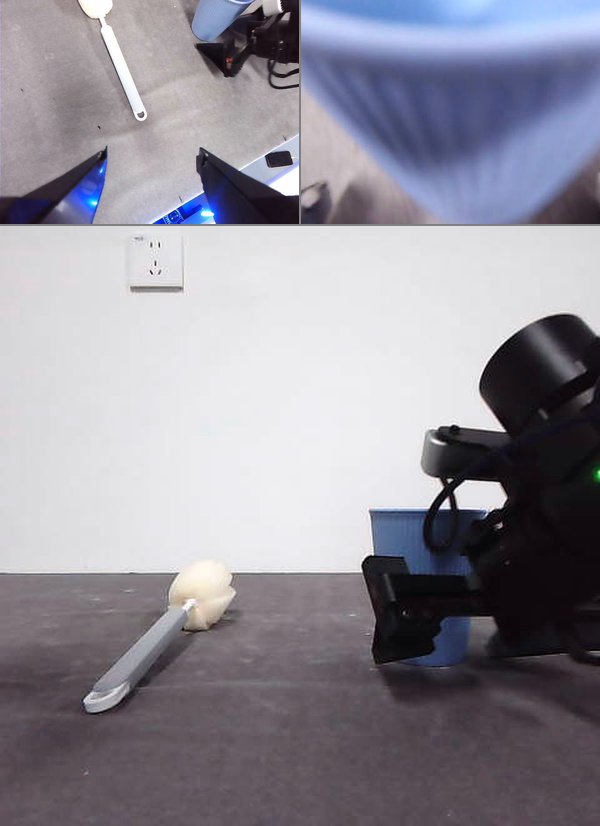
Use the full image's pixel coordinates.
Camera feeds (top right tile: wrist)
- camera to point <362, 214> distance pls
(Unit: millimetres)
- around 133 millimetres
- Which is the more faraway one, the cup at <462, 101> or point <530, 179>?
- point <530, 179>
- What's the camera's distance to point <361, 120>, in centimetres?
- around 7.6 centimetres
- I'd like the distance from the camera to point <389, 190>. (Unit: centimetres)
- around 13.6 centimetres
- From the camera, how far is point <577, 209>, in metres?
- around 0.129 metres
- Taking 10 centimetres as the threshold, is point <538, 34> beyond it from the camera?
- no
